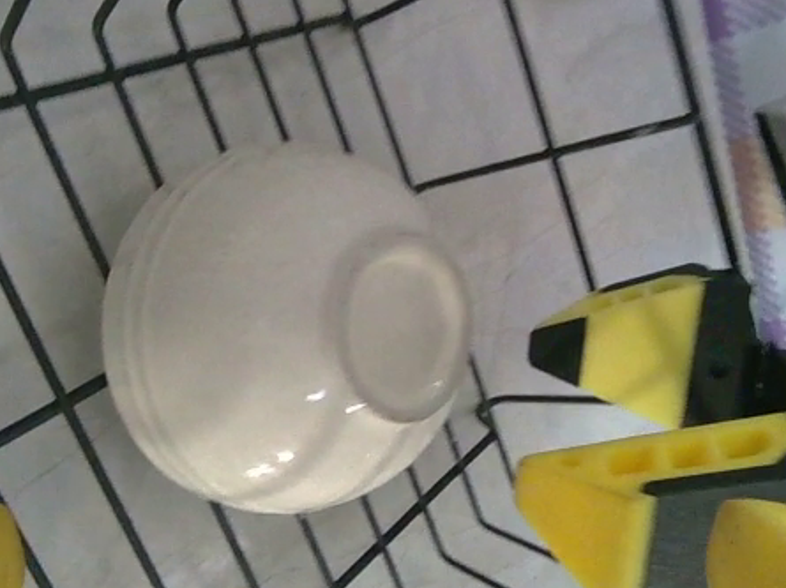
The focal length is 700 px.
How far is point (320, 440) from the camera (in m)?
0.167
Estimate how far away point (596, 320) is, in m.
0.246
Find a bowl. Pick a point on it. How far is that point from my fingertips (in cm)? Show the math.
Where the fingertips would meet: pixel (363, 540), depth ≈ 9.3 cm
Bowl: pixel (287, 320), depth ≈ 15.8 cm
Forward = object depth − fingertip depth = 15.8 − 9.3 = 6.5 cm
Right of the fingertips ≈ -1.7 cm
Down from the fingertips ≈ -2.5 cm
Total distance = √(forward² + right² + down²) = √(6.5² + (-1.7)² + (-2.5)²) = 7.2 cm
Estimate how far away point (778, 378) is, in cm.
22.4
